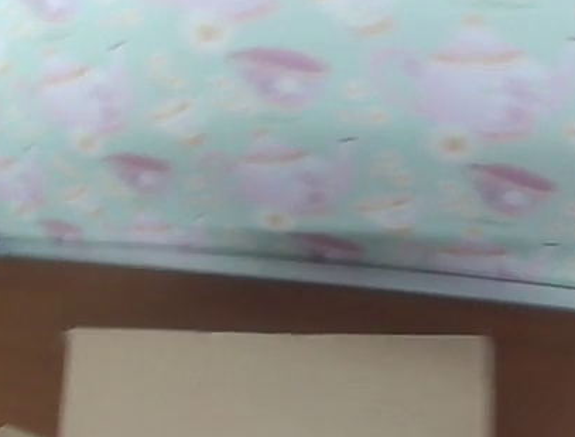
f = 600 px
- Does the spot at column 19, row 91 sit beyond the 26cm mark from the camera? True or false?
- true
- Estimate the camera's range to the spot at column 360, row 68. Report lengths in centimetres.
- 39.1cm
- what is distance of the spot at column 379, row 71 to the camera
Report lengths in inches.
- 15.3in
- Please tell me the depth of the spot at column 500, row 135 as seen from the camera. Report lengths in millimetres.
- 397mm
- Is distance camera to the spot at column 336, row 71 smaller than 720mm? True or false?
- true
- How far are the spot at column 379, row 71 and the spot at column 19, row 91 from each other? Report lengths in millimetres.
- 324mm
